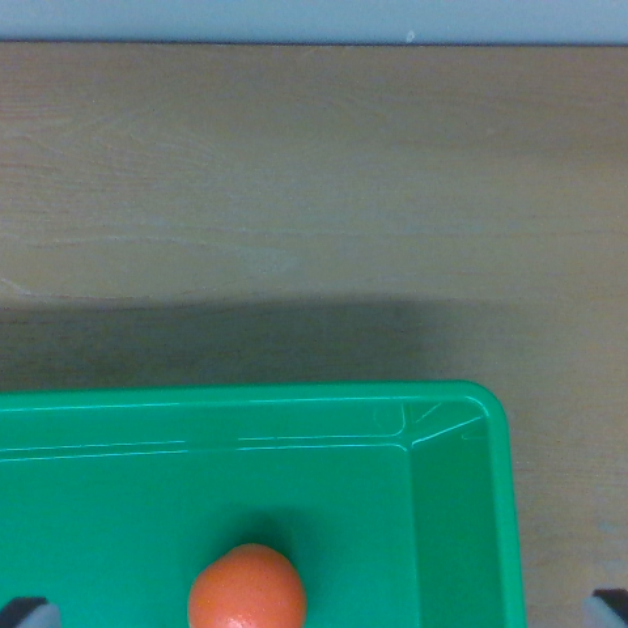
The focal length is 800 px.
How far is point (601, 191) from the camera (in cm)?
61.0
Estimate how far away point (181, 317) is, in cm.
56.4
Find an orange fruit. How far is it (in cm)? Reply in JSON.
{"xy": [251, 588], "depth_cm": 46.2}
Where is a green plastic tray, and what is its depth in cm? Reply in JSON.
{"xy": [89, 500], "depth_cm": 53.6}
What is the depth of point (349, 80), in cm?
60.5
